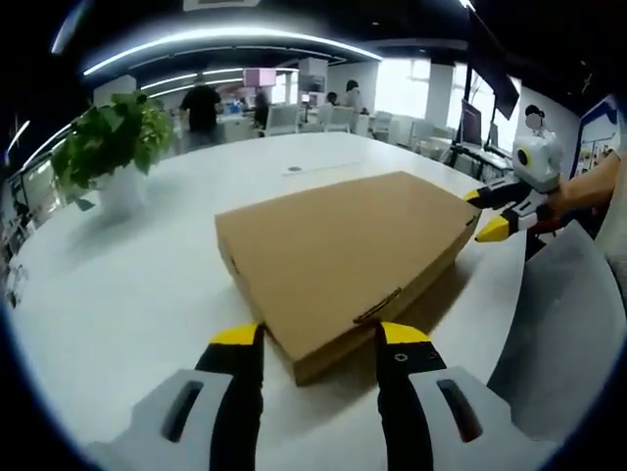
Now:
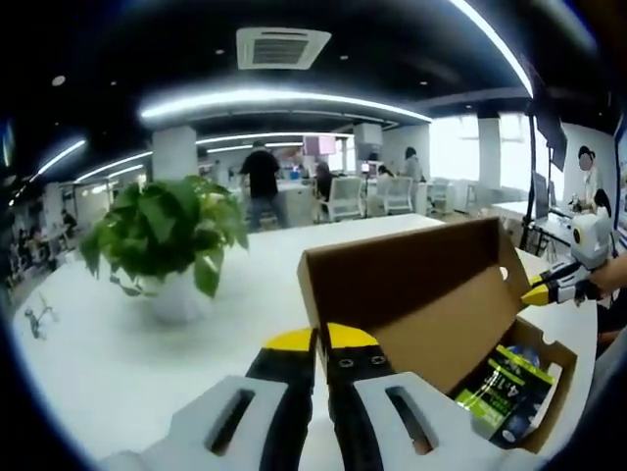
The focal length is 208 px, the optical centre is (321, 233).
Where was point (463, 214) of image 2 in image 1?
[406, 147]
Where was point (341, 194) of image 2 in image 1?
[278, 122]
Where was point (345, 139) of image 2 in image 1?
[289, 74]
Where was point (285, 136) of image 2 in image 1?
[227, 73]
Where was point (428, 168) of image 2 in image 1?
[373, 102]
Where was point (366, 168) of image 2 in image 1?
[307, 98]
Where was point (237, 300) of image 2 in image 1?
[169, 192]
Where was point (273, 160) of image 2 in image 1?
[214, 94]
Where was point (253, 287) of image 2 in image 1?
[183, 182]
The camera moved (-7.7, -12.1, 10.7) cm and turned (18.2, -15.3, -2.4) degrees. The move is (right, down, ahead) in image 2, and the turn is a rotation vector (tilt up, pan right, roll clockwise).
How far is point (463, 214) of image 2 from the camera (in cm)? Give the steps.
In image 1: (406, 147)
Lens distortion: too large to triangulate
Depth: about 416.3 cm
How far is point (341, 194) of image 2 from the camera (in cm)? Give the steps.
In image 1: (278, 122)
Lens distortion: too large to triangulate
Depth: about 264.5 cm
